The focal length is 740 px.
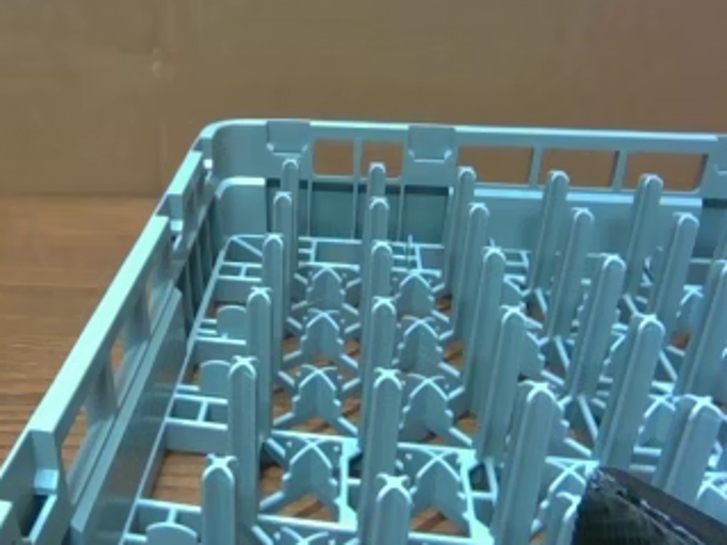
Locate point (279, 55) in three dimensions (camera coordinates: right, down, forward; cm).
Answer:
(-6.6, -16.9, 56.8)

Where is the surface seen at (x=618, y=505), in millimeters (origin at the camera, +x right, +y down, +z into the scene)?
(29, 27, 95)

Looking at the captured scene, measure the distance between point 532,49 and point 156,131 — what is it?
0.299 m

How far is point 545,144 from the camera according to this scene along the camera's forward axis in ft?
1.611

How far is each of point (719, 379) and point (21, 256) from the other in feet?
1.440

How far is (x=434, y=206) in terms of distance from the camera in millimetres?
514

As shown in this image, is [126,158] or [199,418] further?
[126,158]

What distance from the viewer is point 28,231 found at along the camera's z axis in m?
0.548

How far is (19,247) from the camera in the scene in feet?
1.721

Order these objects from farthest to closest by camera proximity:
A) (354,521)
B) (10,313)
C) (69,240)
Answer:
1. (69,240)
2. (10,313)
3. (354,521)

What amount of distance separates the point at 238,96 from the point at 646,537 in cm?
53.8

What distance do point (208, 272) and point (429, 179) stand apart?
16.0cm

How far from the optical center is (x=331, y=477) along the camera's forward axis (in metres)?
0.330

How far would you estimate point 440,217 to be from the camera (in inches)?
20.34

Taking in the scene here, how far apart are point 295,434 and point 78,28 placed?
385mm

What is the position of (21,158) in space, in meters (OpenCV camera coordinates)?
(-0.295, -0.098, 0.596)

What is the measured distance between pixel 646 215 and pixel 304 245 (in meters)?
0.207

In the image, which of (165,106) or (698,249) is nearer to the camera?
(698,249)

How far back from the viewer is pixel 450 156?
19.63 inches

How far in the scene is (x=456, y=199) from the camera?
49.1cm

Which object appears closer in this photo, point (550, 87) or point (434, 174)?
point (434, 174)

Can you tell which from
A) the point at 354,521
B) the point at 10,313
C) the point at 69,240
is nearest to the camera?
the point at 354,521

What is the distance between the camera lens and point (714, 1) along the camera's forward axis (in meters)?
0.569
